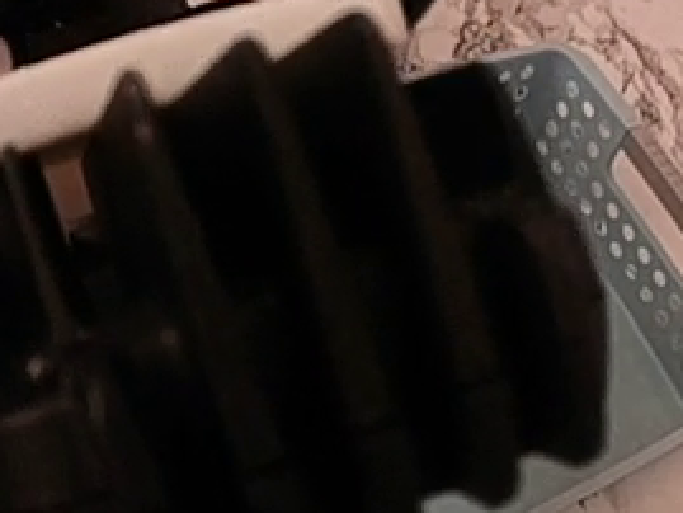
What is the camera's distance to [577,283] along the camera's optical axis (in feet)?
0.137

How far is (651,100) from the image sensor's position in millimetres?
549

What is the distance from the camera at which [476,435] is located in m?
0.042

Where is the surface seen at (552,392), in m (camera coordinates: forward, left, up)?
(0.042, -0.011, -0.007)

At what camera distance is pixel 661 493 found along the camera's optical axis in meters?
0.399

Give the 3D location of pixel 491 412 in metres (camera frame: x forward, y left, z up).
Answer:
(0.041, -0.007, -0.007)

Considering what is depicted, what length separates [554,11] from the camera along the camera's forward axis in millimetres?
586

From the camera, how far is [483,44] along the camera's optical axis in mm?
557

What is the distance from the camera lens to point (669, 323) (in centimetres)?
42.4

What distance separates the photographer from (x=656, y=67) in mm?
568

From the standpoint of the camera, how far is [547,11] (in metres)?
0.584
